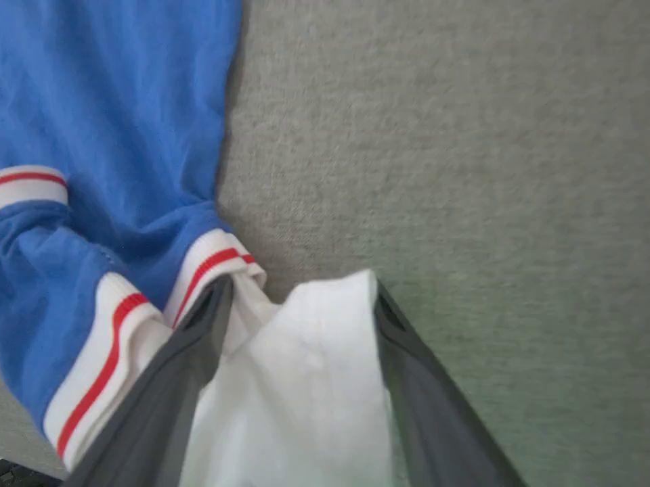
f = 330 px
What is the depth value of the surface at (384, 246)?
It's about 5.5 in away.

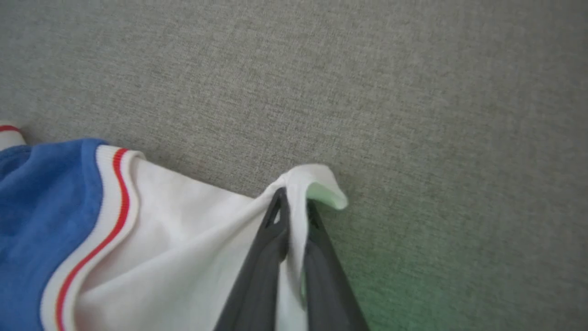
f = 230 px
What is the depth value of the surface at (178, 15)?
It's about 4.3 in away.

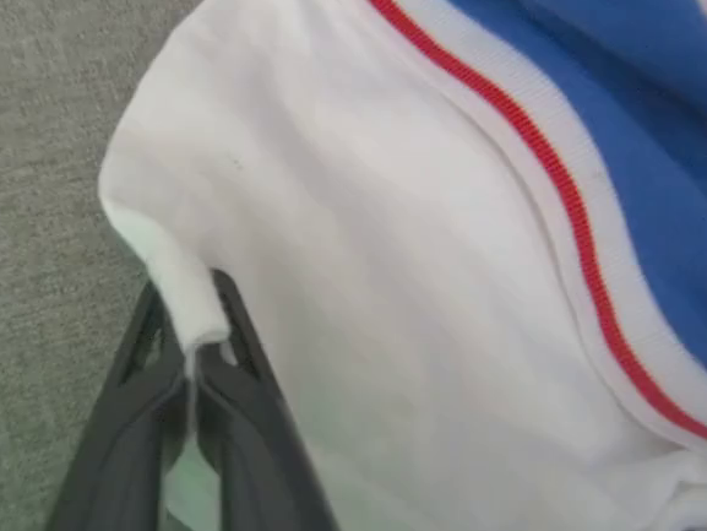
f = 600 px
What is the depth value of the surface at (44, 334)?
It's about 3.9 in away.

